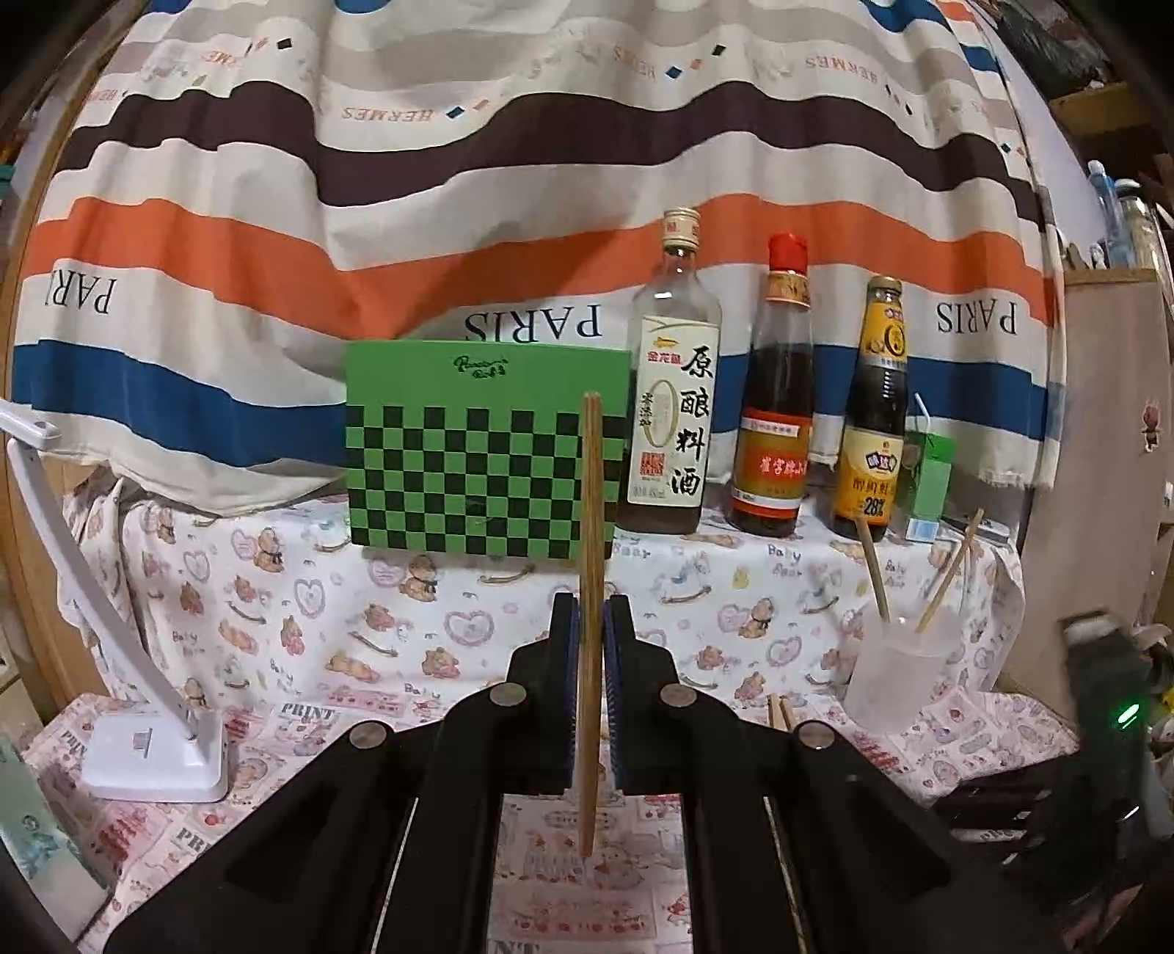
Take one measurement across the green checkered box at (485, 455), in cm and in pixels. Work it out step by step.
Physical size ≈ 13.0 cm
Edge pixels: (481, 554), (491, 342)
Apparent size = √((491 - 481)² + (554 - 342)²) = 212 px
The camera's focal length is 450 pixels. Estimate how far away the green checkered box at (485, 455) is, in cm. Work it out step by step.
Distance = focal length × physical size / apparent size = 450 × 13.0 / 212 = 27.6 cm
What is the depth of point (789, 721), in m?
0.315
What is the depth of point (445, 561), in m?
0.298
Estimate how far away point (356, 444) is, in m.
0.251
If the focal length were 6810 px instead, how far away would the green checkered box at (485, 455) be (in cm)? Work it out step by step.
Distance = focal length × physical size / apparent size = 6810 × 13.0 / 212 = 417.6 cm
